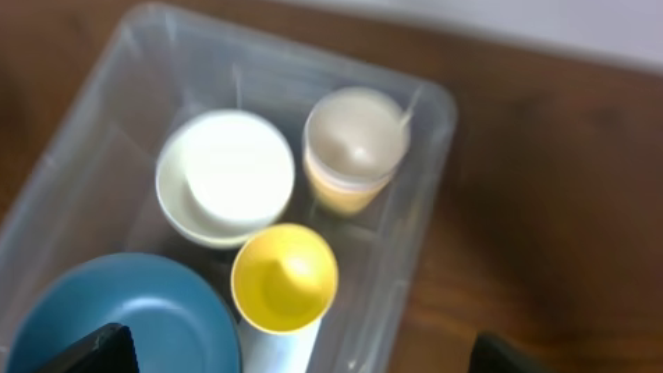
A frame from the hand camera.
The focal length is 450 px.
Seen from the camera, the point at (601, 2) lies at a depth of 0.470 metres.
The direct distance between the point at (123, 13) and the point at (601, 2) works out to 0.524 metres.
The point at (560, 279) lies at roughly 0.449 metres from the camera.
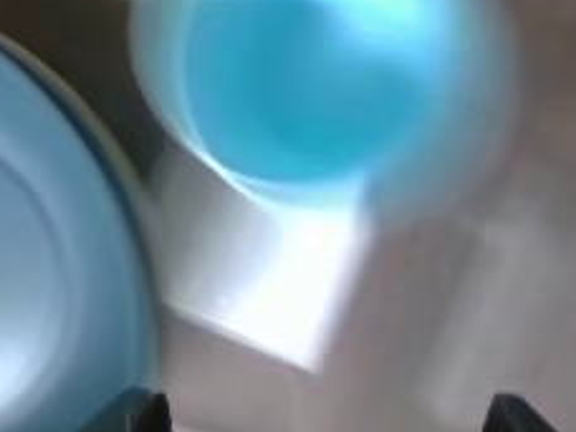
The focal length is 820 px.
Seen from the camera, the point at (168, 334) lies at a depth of 0.292 metres.
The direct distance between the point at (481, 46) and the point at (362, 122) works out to 0.119 metres.
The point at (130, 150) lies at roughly 0.286 metres from the camera.
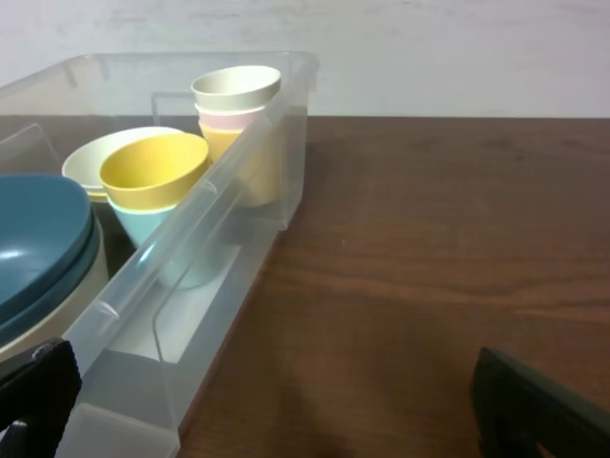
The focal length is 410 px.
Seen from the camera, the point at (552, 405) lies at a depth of 0.073 metres.
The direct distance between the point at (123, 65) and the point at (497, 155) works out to 0.416 metres.
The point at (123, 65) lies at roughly 0.410 metres from the camera.
